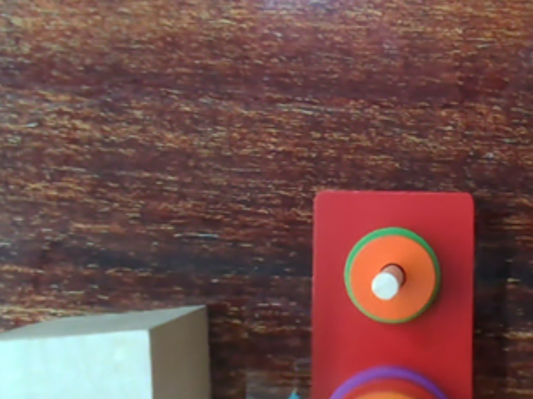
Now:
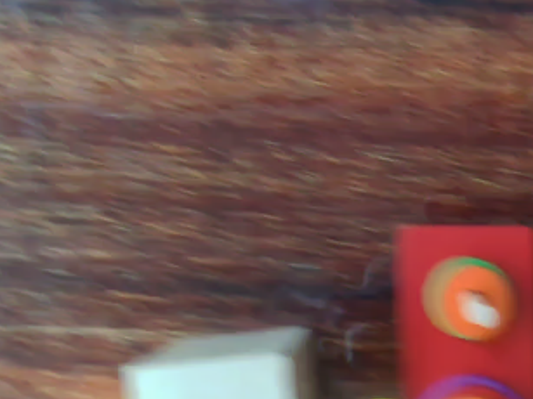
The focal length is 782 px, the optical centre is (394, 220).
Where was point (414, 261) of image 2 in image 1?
[334, 230]
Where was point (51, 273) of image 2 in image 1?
out of view
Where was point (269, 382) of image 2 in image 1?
[140, 364]
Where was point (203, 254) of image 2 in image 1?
[92, 219]
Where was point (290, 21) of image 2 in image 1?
out of view
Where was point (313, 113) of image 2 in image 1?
[222, 58]
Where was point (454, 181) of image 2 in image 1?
[384, 139]
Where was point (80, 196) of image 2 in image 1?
out of view
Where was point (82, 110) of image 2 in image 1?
out of view
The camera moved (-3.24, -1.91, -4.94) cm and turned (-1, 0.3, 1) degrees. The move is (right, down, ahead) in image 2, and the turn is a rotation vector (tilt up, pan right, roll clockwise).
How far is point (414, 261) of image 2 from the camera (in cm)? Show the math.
Match in image 1: (334, 230)
Lens distortion: small
Without the rotation = (334, 230) rotated by (1, -0.3, -1) degrees = (330, 217)
Parallax in x = 330 - 414 = -84 px
Pixels from centre = 330 - 394 = -64 px
Depth = (focal length * move right - pixels from centre * move ahead) / parallax = (782 * (-3.24) - (-64) * (-4.94)) / (-84) = (-2533.68 - 316.16) / (-84) = -2849.84 / (-84) = 33.9 cm
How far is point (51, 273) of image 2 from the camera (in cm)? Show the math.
Match in image 1: out of view, so can't triangulate
Depth ≈ 35.6 cm
